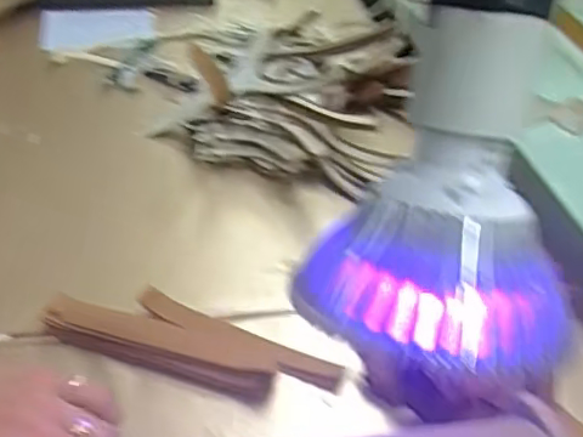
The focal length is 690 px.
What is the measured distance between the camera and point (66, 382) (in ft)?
1.119

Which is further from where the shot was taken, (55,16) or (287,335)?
(55,16)

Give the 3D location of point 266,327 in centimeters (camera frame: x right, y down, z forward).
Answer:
(-1.9, 8.5, 53.7)

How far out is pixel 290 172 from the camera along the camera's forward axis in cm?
67.0

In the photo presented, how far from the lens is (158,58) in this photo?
797 mm

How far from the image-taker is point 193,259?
61.1 centimetres

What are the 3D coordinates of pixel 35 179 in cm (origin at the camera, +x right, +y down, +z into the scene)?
(-24.2, -3.7, 65.1)

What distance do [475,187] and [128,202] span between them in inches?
18.92

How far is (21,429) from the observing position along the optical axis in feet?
0.999

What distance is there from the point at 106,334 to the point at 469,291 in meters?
0.360

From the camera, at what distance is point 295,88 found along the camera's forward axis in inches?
26.04

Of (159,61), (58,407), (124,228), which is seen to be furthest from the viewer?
(159,61)

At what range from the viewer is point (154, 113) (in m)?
0.740

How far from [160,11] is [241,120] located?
30.1 cm

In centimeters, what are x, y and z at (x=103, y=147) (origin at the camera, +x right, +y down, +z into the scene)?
(-18.5, -7.0, 67.9)

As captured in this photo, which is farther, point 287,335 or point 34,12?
point 34,12

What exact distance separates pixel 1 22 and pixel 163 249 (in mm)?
418

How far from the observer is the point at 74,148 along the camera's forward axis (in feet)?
2.238

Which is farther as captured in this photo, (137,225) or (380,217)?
(137,225)

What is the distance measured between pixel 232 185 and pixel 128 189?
9.8cm

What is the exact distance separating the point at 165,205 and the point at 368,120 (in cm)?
20.5

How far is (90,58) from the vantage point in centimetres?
80.0

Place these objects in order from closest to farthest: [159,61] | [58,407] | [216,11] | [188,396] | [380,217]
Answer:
[380,217] < [58,407] < [188,396] < [159,61] < [216,11]
